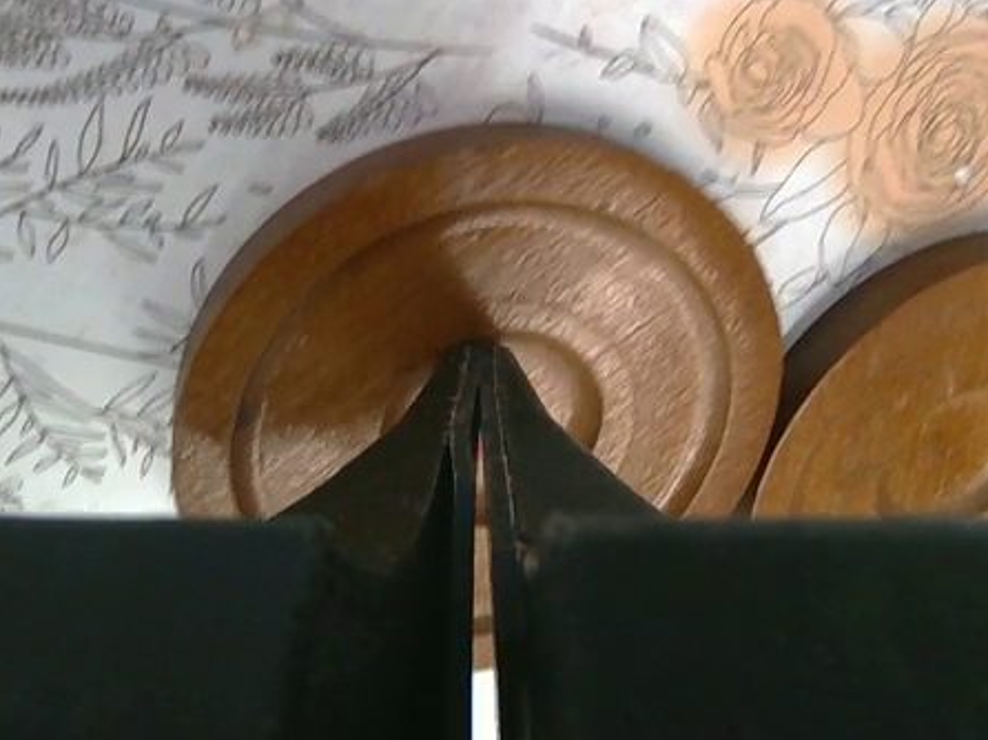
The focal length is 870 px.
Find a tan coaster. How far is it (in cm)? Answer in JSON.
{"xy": [552, 244], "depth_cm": 14.2}
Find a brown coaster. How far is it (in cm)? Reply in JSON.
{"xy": [986, 379], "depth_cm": 18.2}
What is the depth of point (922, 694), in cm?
3.1
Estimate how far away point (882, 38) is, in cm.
15.2
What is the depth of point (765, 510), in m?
0.175
